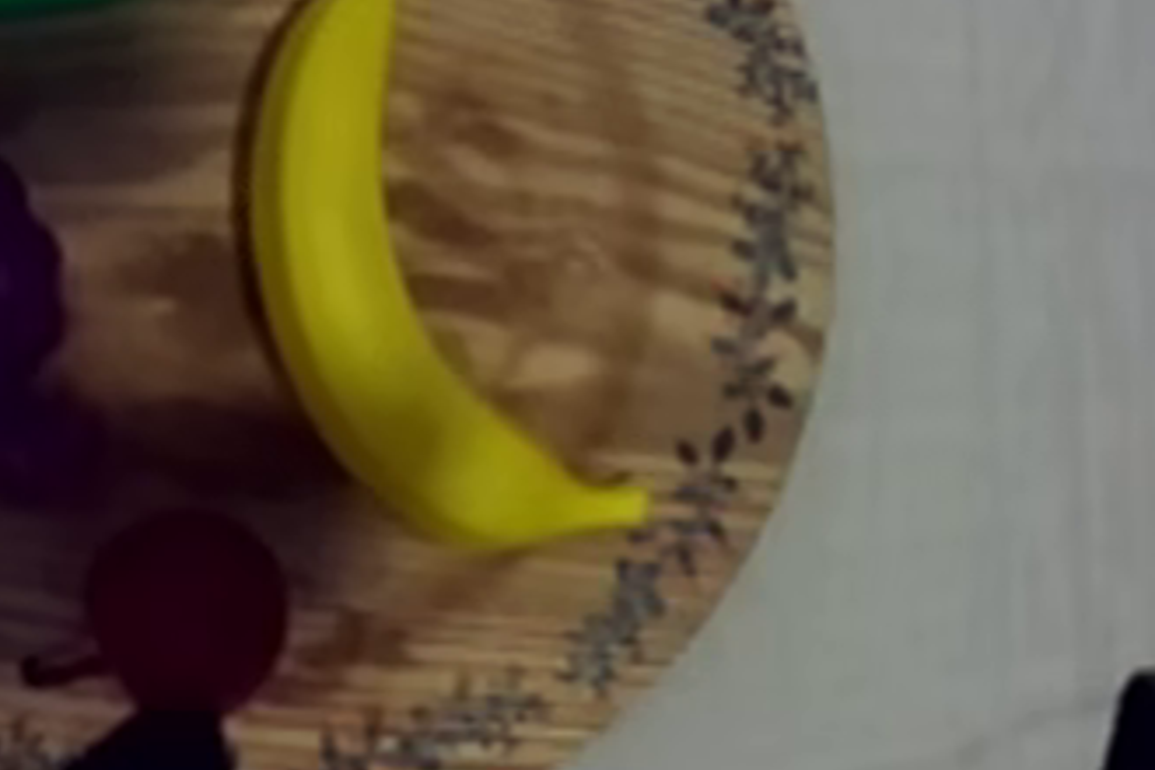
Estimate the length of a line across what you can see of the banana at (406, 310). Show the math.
True size: about 14.2 cm
Edge pixels: (280, 51), (519, 542)
Size in pixels = sqrt((519 - 280)^2 + (542 - 51)^2) = 546 px
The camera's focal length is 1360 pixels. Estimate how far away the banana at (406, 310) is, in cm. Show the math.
Depth = focal length * true size / size in pixels = 1360 * 14.2 / 546 = 35.4 cm
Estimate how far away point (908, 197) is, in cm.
41.9
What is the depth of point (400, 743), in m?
0.366
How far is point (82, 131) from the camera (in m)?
0.322
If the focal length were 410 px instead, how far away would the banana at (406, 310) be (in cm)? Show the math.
Depth = focal length * true size / size in pixels = 410 * 14.2 / 546 = 10.7 cm
